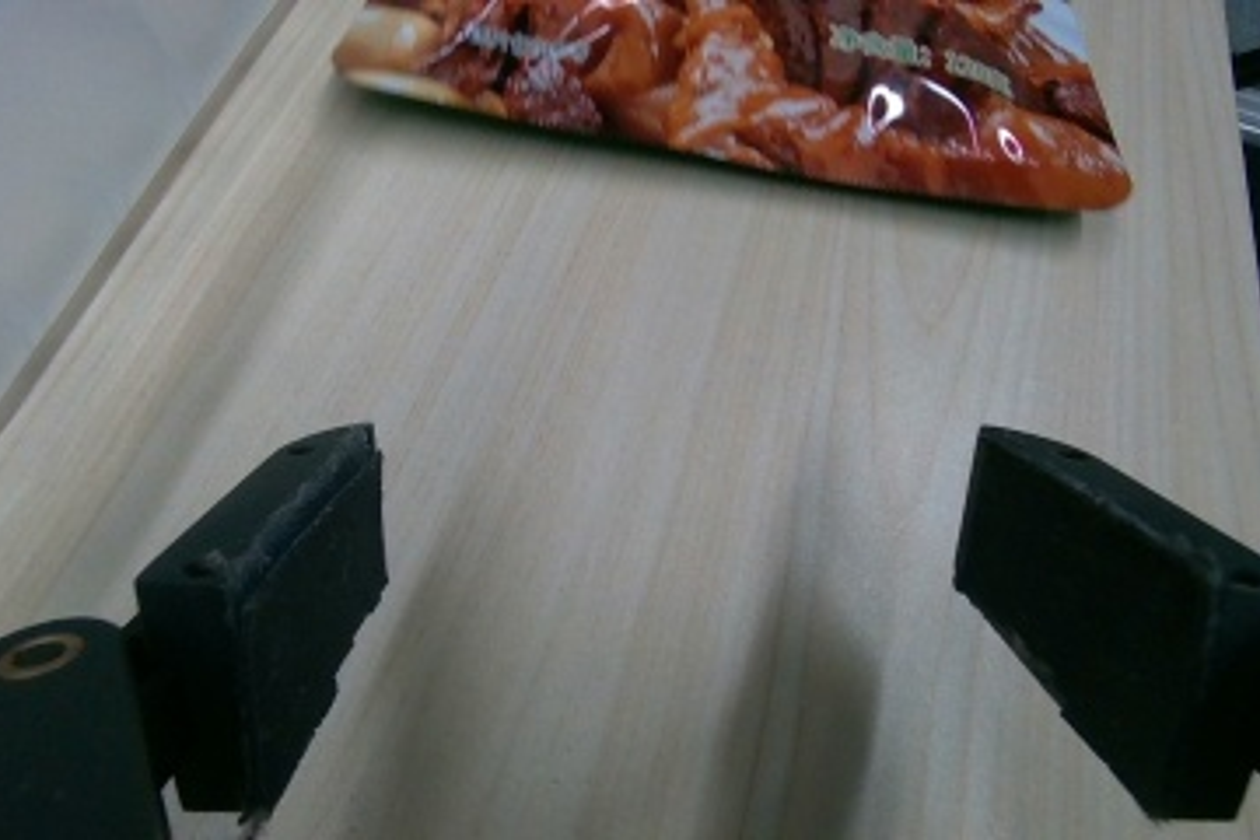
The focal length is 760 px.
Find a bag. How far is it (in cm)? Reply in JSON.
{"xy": [740, 78], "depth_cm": 16.0}
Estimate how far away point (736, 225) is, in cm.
15.2
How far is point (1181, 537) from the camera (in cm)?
6.7
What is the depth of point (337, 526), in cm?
7.8
